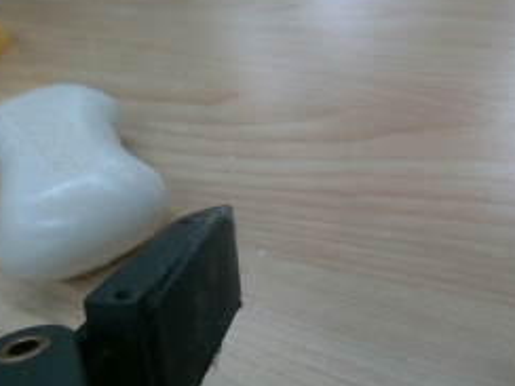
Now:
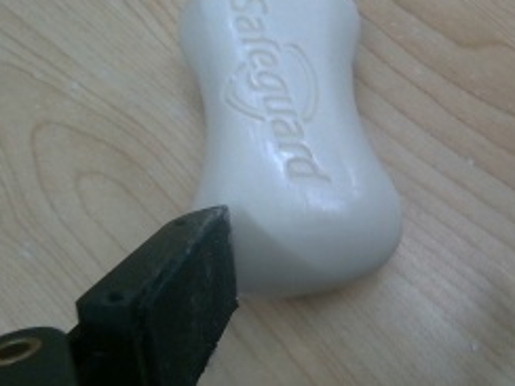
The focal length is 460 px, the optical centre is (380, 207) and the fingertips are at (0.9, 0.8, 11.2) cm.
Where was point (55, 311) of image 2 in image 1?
out of view
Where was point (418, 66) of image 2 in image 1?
[181, 125]
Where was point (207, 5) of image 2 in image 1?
out of view
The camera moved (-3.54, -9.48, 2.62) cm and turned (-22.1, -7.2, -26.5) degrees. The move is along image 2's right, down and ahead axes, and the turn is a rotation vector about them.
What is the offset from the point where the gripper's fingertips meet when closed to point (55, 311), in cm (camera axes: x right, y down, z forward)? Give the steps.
In image 1: out of view, so can't triangulate
Estimated depth ~ 11.9 cm
Right of the camera = (x - centre x) * depth / focal length = (55 - 380) * 11.9 / 460 = -8.4 cm
Down from the camera = (y - centre y) * depth / focal length = (311 - 207) * 11.9 / 460 = 2.7 cm
Offset = (right, down, depth) - fingertips = (-8.4, 2.7, 11.9) - (0.9, 0.8, 11.2) = (-9.3, 1.9, 0.7) cm
Between the fingers? no
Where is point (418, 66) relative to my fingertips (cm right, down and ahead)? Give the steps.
In image 1: (181, 125)
Lens distortion: small
Without the rotation = (181, 125) rotated by (22.1, 7.2, 26.5) degrees = (323, -154)
Parallax in y = -154 - 66 = -220 px
Pixels from centre = -154 - 207 = -361 px
Depth = (focal length * move down - pixels from centre * move ahead) / parallax = (460 * (-9.48) - (-361) * 2.62) / (-220) = (-4360.8 - (-945.82)) / (-220) = -3414.98 / (-220) = 15.5 cm
Right of the camera = (x - centre x) * depth / focal length = (418 - 380) * 15.5 / 460 = 1.3 cm
Down from the camera = (y - centre y) * depth / focal length = (66 - 207) * 15.5 / 460 = -4.8 cm
Offset = (right, down, depth) - fingertips = (1.3, -4.8, 15.5) - (0.9, 0.8, 11.2) = (0.4, -5.6, 4.3) cm
Between the fingers? no
